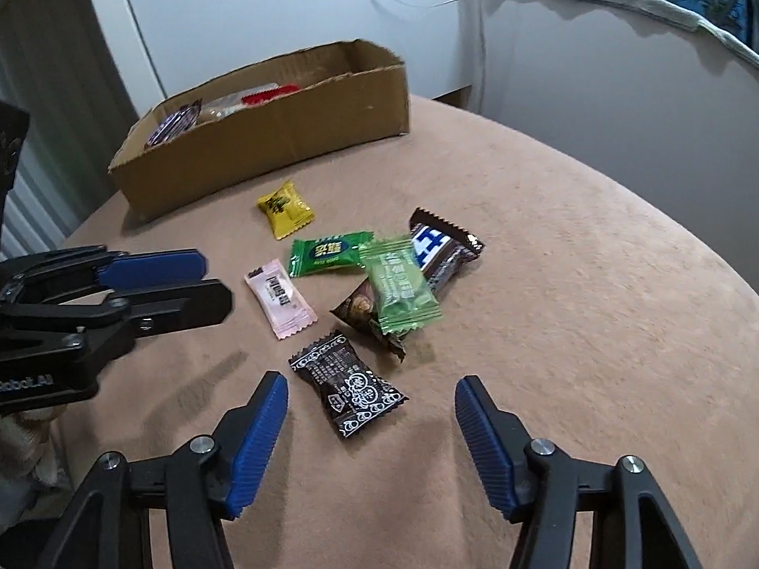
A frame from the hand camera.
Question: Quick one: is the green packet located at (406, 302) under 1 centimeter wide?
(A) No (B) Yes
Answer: A

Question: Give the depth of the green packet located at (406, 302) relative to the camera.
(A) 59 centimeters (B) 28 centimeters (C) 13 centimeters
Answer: C

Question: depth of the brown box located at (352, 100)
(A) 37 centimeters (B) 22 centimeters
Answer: B

